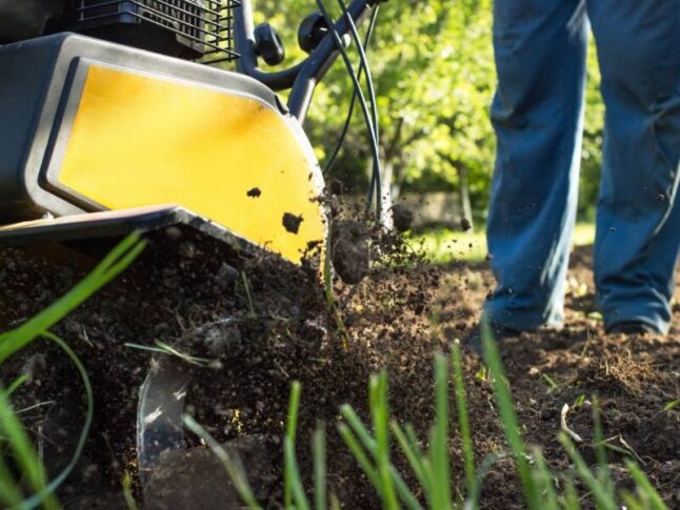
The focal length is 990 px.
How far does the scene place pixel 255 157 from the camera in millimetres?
1897

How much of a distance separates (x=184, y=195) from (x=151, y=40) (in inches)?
18.1

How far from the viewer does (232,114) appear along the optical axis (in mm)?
1887

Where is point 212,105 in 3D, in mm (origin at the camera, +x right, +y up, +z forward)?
(-237, 277, 1844)

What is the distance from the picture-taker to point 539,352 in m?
2.99

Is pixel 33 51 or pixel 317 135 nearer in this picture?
pixel 33 51

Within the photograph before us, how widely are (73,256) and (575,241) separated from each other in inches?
296

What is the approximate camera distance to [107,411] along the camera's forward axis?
1608mm

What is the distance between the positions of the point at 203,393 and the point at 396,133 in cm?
1508

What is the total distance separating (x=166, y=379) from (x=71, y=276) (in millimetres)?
278

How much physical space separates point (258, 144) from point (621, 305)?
5.65ft

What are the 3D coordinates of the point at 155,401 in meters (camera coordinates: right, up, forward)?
(-0.27, -0.21, 1.44)

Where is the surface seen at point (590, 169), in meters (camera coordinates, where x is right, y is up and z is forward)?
(6.15, 2.10, 24.45)

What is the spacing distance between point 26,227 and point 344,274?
1.77 ft

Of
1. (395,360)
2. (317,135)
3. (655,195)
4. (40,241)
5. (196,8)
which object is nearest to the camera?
(40,241)

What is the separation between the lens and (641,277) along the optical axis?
3.25 meters

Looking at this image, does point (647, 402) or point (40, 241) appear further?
point (647, 402)

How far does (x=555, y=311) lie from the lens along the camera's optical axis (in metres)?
3.41

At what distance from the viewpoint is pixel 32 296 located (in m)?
1.66

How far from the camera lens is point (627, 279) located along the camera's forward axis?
3.26 meters

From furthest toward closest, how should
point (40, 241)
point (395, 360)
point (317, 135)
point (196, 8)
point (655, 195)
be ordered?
1. point (317, 135)
2. point (655, 195)
3. point (196, 8)
4. point (395, 360)
5. point (40, 241)

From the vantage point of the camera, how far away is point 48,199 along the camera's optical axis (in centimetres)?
159

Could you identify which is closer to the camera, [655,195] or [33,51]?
[33,51]
